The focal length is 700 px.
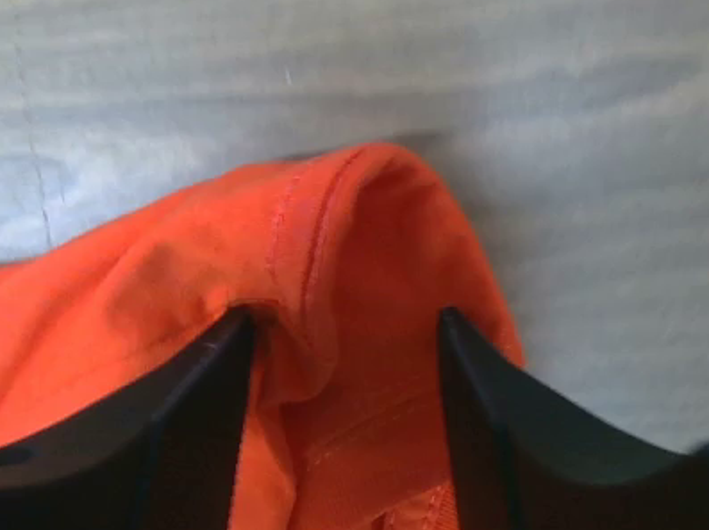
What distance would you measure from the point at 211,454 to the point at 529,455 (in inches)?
2.32

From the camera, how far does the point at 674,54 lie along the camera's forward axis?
5.54 inches

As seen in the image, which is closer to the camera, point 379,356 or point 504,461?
point 504,461

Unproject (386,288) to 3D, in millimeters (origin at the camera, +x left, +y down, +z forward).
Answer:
(-7, 5, 142)

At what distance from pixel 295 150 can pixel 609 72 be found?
68mm

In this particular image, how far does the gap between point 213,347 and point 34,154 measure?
70 mm

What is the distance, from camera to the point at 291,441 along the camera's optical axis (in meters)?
0.150

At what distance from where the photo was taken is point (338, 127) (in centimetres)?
14.9

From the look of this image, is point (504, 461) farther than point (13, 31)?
No

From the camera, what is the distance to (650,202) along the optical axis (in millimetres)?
146

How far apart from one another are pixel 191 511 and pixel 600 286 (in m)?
0.095

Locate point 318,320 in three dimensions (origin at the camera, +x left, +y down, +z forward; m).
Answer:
(0.007, 0.010, 0.132)

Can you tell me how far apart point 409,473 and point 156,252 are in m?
0.069

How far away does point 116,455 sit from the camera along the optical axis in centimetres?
7.6

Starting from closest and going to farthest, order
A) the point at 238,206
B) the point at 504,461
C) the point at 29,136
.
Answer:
the point at 504,461 → the point at 238,206 → the point at 29,136

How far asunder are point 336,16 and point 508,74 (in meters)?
0.038

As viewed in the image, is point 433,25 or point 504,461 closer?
point 504,461

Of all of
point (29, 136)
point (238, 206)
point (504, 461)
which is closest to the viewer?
point (504, 461)

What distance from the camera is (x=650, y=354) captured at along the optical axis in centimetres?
15.2

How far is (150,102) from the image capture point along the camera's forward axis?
0.152 m

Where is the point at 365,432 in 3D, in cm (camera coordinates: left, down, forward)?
(-0.2, 3.5, 14.9)

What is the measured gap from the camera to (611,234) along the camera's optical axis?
0.148 metres

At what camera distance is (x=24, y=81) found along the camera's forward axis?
0.153 metres
